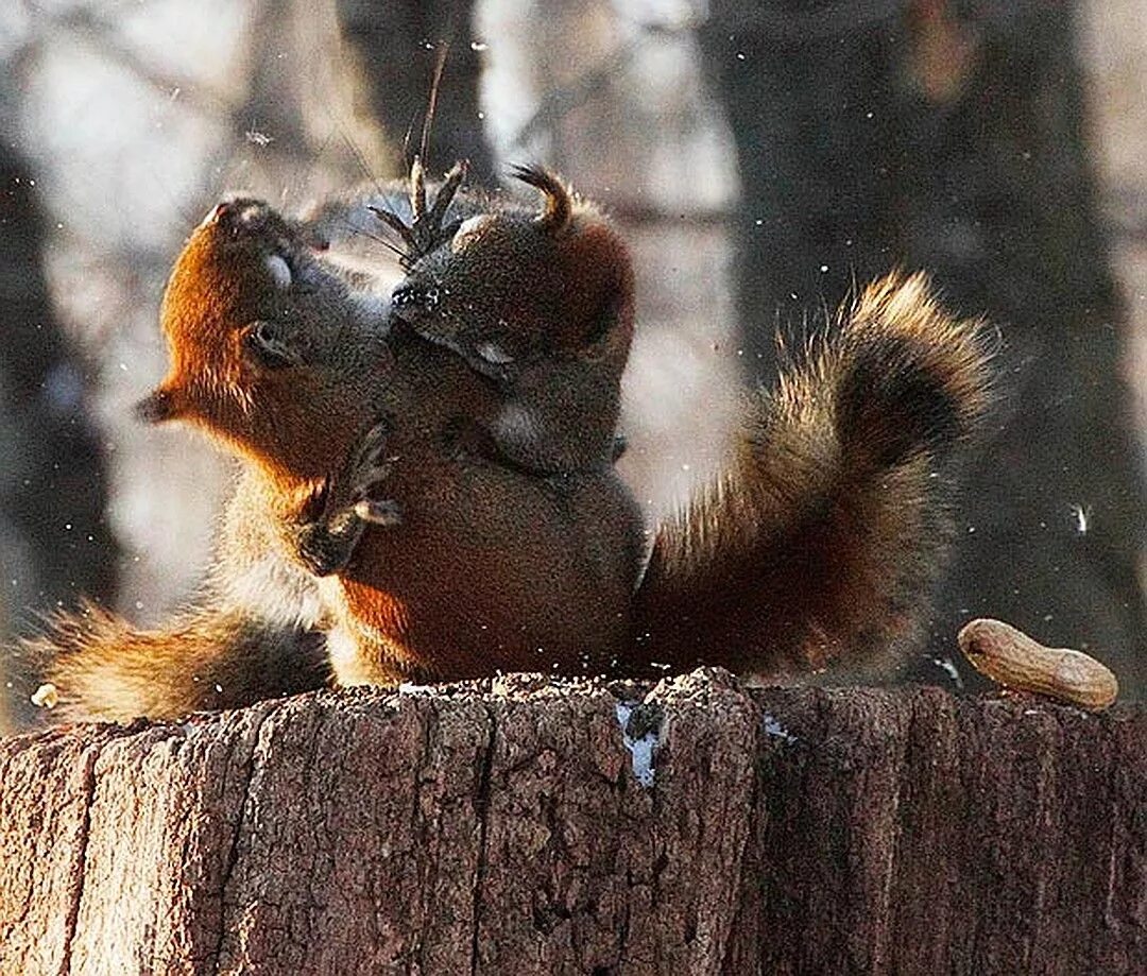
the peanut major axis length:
3.9 cm
